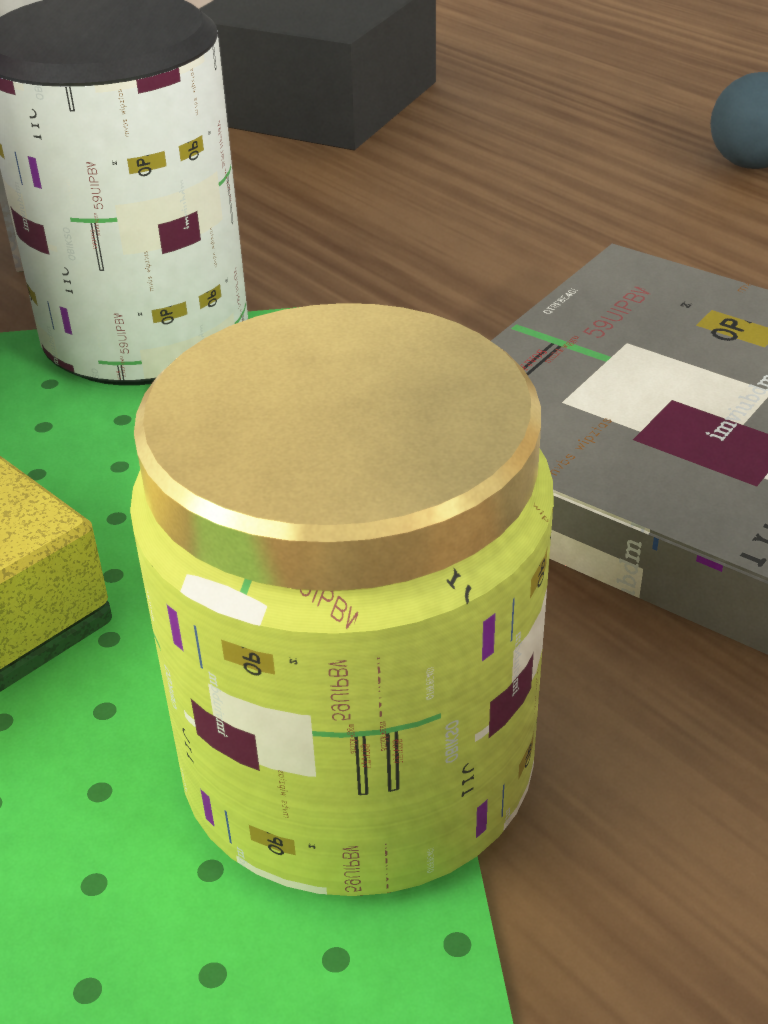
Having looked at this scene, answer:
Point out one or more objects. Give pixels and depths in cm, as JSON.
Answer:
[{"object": "box", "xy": [323, 65], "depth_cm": 56.4}, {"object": "can", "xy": [120, 181], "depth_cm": 38.5}]

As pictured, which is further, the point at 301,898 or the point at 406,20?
the point at 406,20

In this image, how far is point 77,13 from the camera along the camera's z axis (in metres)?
0.400

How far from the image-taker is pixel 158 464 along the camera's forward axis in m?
0.227

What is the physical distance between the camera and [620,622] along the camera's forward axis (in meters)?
0.343

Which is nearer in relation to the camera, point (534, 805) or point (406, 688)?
point (406, 688)

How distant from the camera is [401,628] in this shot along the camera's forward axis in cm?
22.3

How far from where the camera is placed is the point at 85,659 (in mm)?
335

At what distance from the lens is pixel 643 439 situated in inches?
14.33

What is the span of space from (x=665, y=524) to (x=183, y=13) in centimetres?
21.8

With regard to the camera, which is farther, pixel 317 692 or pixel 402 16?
pixel 402 16

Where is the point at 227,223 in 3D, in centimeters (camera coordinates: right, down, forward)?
(-5.2, -9.5, 42.1)

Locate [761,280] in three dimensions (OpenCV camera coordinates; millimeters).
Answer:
(143, -87, 483)

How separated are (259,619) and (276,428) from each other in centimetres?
3.6

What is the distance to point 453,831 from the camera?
0.266 metres

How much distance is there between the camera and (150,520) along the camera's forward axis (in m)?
0.241

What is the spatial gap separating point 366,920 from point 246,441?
11.0 centimetres

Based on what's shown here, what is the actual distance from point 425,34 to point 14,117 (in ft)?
0.969
